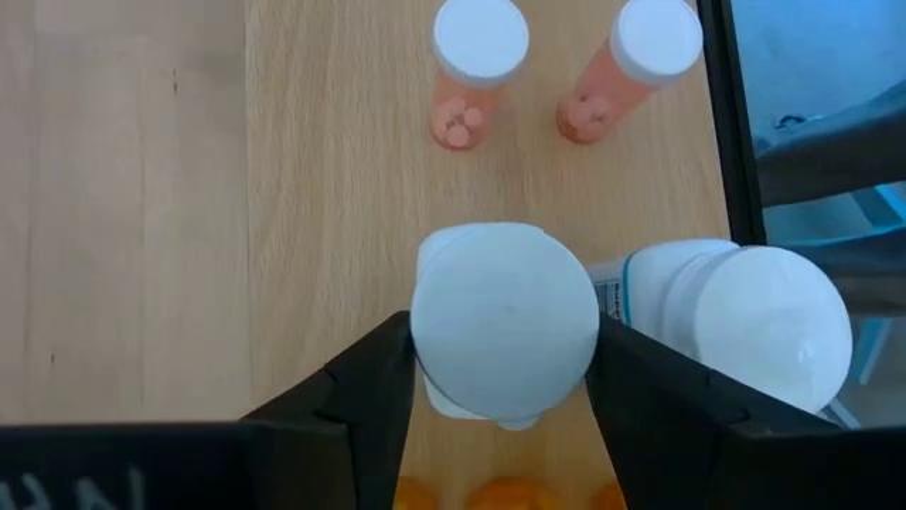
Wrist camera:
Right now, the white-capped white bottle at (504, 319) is 22 millimetres from the gripper tips.
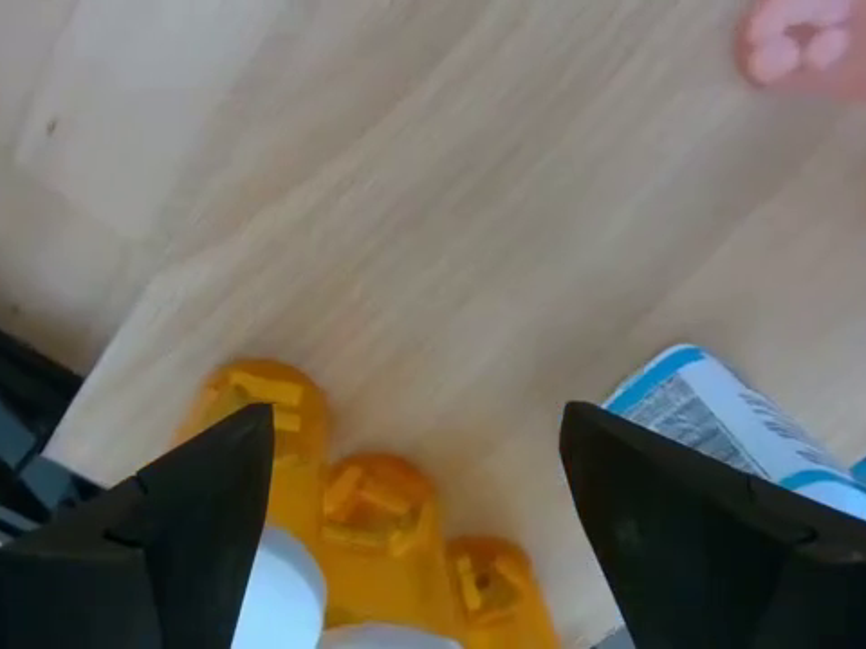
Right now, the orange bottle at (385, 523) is 61 millimetres from the gripper tips.
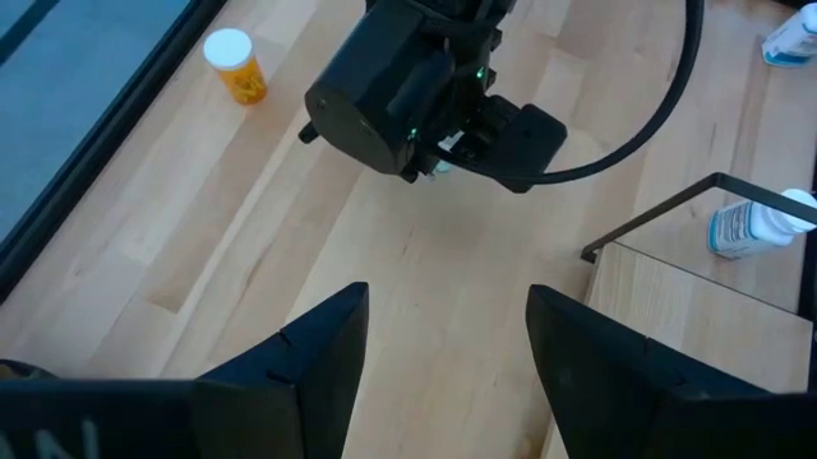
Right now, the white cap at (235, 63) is 382 millimetres from the gripper tips.
